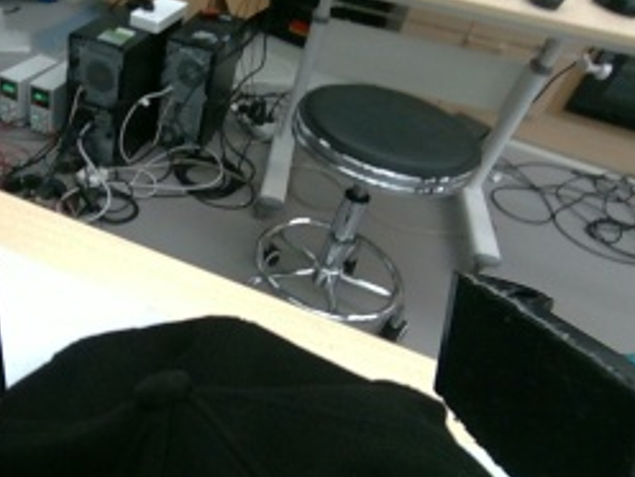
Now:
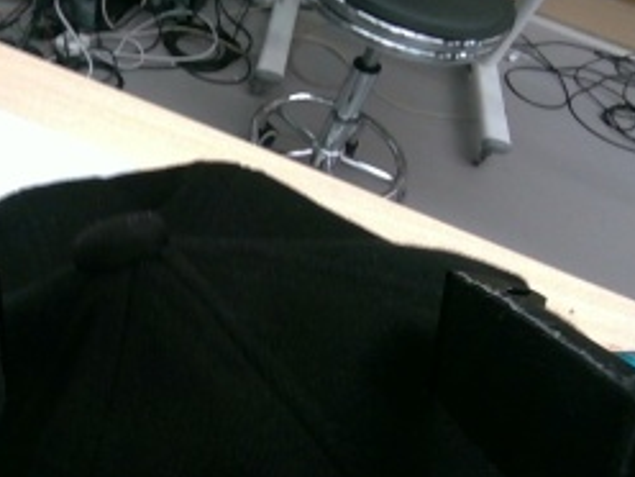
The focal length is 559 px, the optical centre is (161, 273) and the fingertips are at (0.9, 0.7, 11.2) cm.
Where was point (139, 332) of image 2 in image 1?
[173, 446]
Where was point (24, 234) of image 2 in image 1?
[89, 375]
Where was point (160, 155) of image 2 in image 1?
[178, 298]
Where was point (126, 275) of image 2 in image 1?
[167, 411]
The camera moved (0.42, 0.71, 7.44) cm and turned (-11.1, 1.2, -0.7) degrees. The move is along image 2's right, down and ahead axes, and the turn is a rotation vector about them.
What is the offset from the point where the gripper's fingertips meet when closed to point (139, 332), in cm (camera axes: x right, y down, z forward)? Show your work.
In image 1: (173, 446)
Lens distortion: small
Corrected for the turn = (173, 446) rotated by (11.1, -1.2, 0.7) degrees = (160, 333)
Shift in x = 160 − 139 = 21 px
Pixels from centre = 160 − 161 = -1 px
Depth = (focal length × move right − pixels from centre × move ahead) / shift = (559 × 0.42 − (-1) × 7.44) / 21 = (234.78 − (-7.44)) / 21 = 242.22 / 21 = 11.5 cm
Right of the camera = (x − centre x) × depth / focal length = (139 − 161) × 11.5 / 559 = -0.5 cm
Down from the camera = (y − centre y) × depth / focal length = (332 − 273) × 11.5 / 559 = 1.2 cm
Offset = (right, down, depth) − fingertips = (-0.5, 1.2, 11.5) − (0.9, 0.7, 11.2) = (-1.4, 0.5, 0.3) cm
Between the fingers? yes
